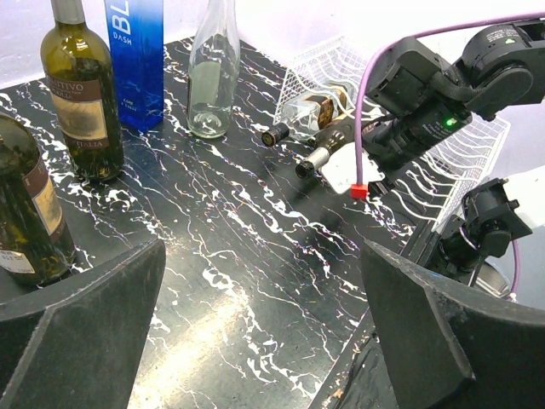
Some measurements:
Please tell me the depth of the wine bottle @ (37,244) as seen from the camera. 33.4 cm
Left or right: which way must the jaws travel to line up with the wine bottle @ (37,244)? Left
